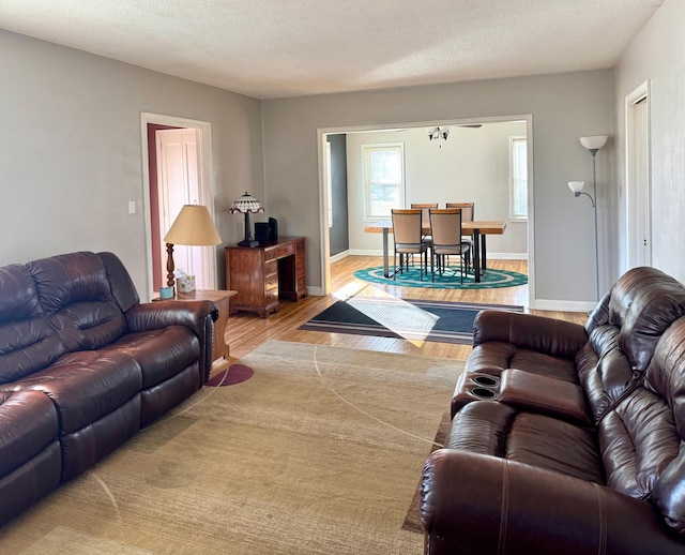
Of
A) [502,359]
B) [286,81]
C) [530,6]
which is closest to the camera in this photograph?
[502,359]

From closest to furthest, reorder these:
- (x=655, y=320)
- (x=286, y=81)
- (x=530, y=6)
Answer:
(x=655, y=320)
(x=530, y=6)
(x=286, y=81)

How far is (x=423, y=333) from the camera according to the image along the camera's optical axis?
5.23 metres

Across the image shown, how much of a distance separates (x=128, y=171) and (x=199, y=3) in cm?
193

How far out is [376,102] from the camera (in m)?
6.41

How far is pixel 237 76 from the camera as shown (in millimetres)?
5441

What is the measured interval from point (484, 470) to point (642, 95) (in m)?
3.87

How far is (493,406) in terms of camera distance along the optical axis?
7.36ft

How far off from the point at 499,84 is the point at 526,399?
4.61m

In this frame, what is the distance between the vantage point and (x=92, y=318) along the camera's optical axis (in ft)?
11.5

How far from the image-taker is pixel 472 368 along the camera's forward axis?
273cm

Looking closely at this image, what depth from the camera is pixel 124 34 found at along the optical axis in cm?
388

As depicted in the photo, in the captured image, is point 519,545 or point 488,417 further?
point 488,417

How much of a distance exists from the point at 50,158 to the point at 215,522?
305 cm

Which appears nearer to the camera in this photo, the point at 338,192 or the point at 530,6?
the point at 530,6

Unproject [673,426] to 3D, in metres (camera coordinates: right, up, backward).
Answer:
(1.06, -0.48, -1.70)

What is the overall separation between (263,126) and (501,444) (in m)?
5.84

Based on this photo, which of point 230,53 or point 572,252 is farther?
point 572,252

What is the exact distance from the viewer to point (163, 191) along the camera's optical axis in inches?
254

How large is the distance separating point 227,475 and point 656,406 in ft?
6.32

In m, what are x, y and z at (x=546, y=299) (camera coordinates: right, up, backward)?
(2.32, -0.25, -6.07)

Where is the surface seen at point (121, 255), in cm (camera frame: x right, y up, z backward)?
(-194, 19, -470)

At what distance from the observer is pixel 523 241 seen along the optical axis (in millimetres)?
9781
